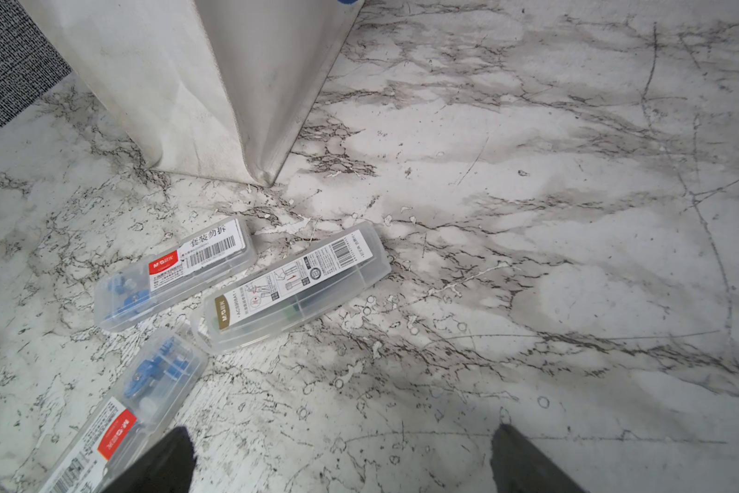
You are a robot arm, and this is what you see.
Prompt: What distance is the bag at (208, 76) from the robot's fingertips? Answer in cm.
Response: Roughly 24.3 cm

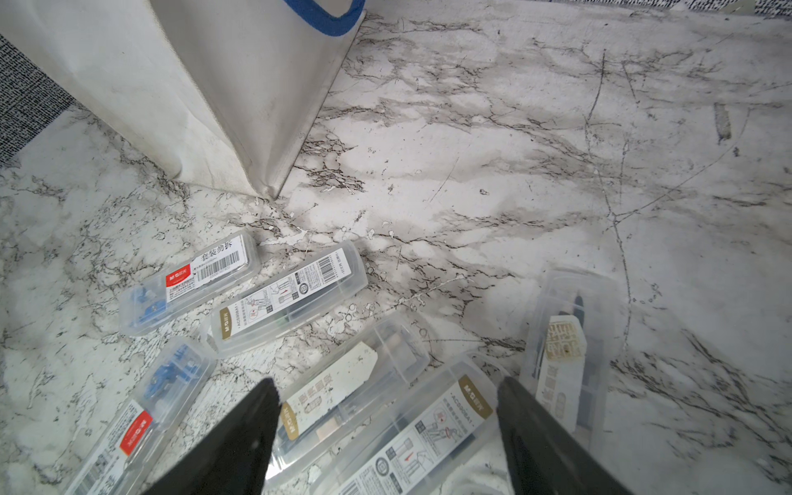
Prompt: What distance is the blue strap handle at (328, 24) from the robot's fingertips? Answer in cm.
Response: Roughly 28.9 cm

